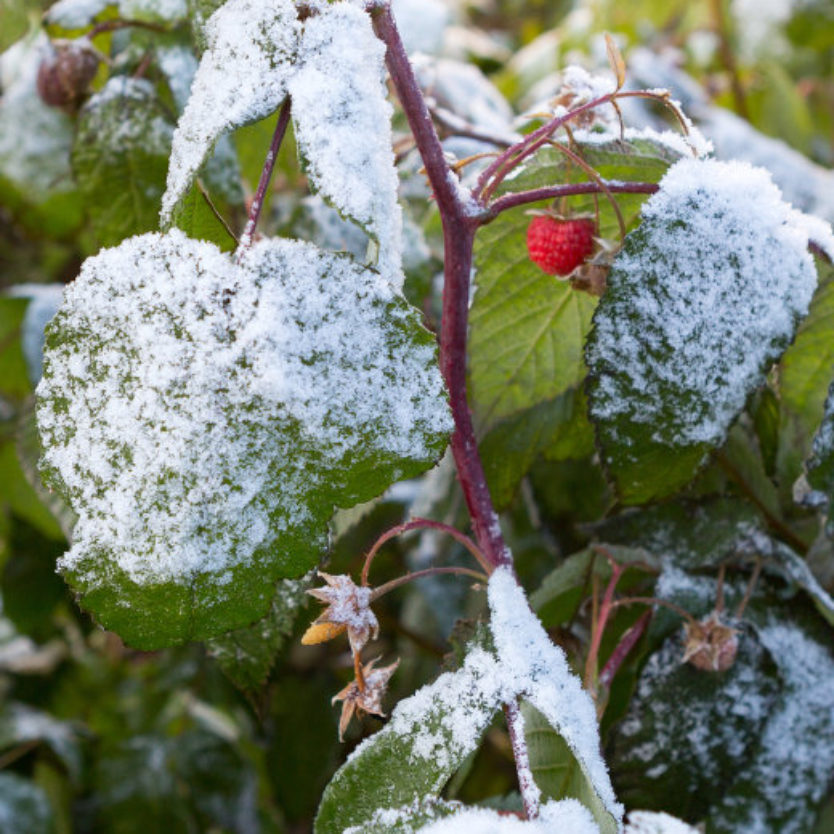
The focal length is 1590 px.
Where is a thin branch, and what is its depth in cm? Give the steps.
Pixel: (560, 193)
Edges: (478, 215), (656, 183)
Span in pixels = sqrt((656 - 478)^2 + (215 - 183)^2) = 181 px
Physical span: about 4.2 cm
Distance = focal length * physical span / span in pixels = 1590 * 4.2 / 181 = 36.9 cm
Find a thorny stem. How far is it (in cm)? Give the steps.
Pixel: (265, 177)
Edges: (239, 255), (289, 98)
Span in pixels = sqrt((289 - 239)^2 + (255 - 98)^2) = 165 px
Physical span: about 3.5 cm
Distance = focal length * physical span / span in pixels = 1590 * 3.5 / 165 = 33.7 cm
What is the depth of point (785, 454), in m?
0.438
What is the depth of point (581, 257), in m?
0.392
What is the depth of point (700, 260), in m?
0.357
